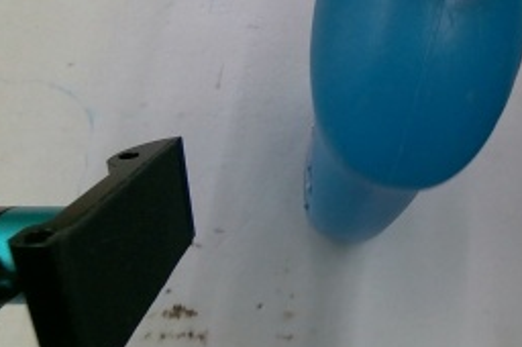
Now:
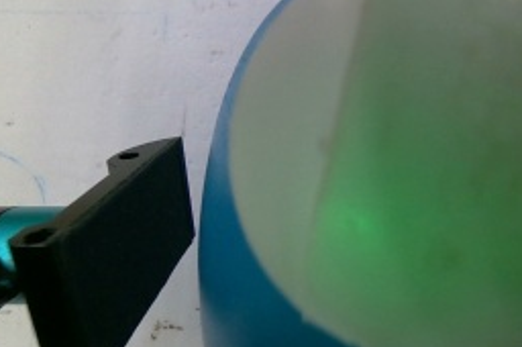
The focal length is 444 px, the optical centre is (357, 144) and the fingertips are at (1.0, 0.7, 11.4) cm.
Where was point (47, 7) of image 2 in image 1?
out of view
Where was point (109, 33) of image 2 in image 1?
[164, 3]
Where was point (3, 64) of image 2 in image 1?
[72, 18]
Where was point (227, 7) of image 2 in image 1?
out of view
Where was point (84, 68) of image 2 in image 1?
[140, 27]
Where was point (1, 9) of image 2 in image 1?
out of view
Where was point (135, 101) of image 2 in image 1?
[180, 57]
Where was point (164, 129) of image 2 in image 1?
[202, 82]
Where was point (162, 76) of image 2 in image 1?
[205, 40]
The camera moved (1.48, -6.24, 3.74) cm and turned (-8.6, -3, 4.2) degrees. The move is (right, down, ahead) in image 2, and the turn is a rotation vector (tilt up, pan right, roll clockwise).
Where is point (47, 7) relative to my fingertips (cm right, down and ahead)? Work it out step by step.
In image 1: out of view, so can't triangulate
Estimated depth ~ 22.8 cm
Right of the camera ~ -16.1 cm
Down from the camera ~ -7.2 cm
Offset = (right, down, depth) - fingertips = (-16.1, -7.2, 22.8) - (1.0, 0.7, 11.4) = (-17.1, -7.9, 11.4) cm
Would the fingertips close on that exact spot? no
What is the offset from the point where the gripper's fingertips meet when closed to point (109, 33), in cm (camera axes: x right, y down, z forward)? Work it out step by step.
In image 1: (164, 3)
Lens distortion: small
Corrected for the turn = (164, 3) rotated by (8.6, 3, -4.2) degrees = (168, -56)
Disparity in y = -56 - 33 = -89 px
Pixels from centre = -56 - 144 = -200 px
Depth = (focal length * move down - pixels from centre * move ahead) / disparity = (444 * (-6.24) - (-200) * 3.74) / (-89) = (-2770.56 - (-748)) / (-89) = -2022.56 / (-89) = 22.7 cm
Right of the camera = (x - centre x) * depth / focal length = (109 - 357) * 22.7 / 444 = -12.7 cm
Down from the camera = (y - centre y) * depth / focal length = (33 - 144) * 22.7 / 444 = -5.7 cm
Offset = (right, down, depth) - fingertips = (-12.7, -5.7, 22.7) - (1.0, 0.7, 11.4) = (-13.7, -6.4, 11.3) cm
Would the fingertips close on that exact spot? no
